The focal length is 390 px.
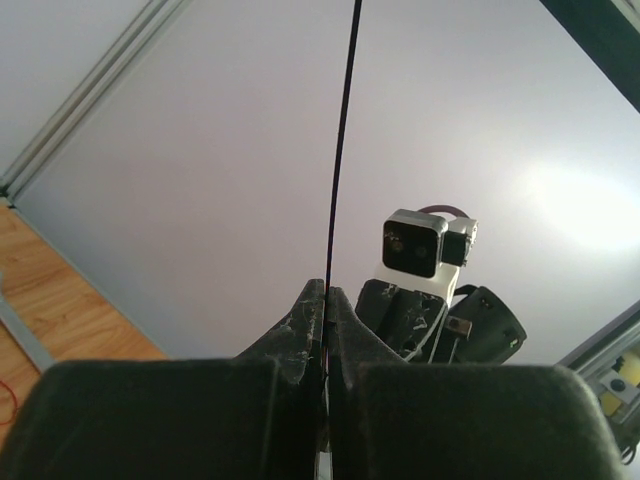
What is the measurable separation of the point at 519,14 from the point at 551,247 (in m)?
0.427

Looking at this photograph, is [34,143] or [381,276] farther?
[34,143]

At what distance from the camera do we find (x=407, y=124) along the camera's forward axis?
71.8cm

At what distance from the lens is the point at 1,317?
0.521 m

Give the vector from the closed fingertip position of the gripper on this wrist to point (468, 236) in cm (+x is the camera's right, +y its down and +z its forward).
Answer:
(10.1, -2.4, 12.7)

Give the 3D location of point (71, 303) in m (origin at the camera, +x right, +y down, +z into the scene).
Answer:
(-0.423, 0.099, 0.642)

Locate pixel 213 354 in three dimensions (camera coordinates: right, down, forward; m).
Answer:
(-0.232, 0.228, 0.801)

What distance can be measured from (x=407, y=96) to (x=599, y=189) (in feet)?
1.315

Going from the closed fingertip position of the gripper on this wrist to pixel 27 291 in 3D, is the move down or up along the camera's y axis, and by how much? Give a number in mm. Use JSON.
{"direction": "down", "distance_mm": 55}

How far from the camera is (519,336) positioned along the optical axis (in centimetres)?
31.9

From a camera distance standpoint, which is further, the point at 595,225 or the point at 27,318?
the point at 595,225

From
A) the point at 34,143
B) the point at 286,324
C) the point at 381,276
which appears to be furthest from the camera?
the point at 34,143

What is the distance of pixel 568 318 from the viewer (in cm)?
76.7

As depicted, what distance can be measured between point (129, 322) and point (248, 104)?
46.0 centimetres

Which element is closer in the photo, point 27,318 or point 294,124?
point 27,318

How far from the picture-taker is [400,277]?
0.943 ft

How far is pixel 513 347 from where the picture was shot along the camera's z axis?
0.318 metres

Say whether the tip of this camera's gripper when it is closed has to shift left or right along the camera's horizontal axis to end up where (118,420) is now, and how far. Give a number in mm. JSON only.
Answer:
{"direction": "left", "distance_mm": 16}

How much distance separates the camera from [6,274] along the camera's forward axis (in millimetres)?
586

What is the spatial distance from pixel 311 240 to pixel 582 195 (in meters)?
0.518

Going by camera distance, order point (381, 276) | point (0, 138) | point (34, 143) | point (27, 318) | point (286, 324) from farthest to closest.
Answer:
point (34, 143)
point (0, 138)
point (27, 318)
point (381, 276)
point (286, 324)

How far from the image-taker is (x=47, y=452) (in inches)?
1.18

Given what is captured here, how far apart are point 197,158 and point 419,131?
16.55 inches

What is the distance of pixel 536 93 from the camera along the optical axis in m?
0.700

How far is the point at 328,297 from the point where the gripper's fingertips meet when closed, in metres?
0.023

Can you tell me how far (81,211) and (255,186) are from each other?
0.353m

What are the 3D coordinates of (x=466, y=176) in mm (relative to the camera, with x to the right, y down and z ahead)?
(263, -126, 729)
